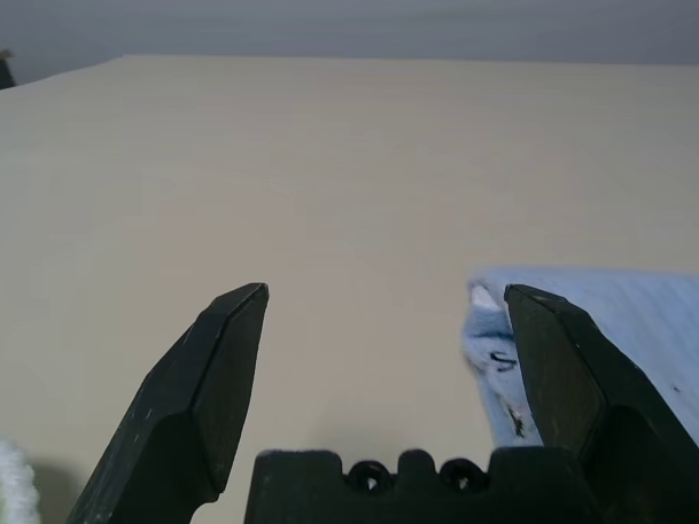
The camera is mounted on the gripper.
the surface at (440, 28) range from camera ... 77.5 cm
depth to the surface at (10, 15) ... 99.1 cm
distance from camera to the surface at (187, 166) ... 43.9 cm
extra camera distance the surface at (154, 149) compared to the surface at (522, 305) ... 37.3 cm
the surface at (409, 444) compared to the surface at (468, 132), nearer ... the surface at (409, 444)
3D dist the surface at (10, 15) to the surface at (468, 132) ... 110.9 cm
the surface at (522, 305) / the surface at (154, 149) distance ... 47.2 cm
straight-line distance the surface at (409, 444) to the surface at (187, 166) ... 35.8 cm
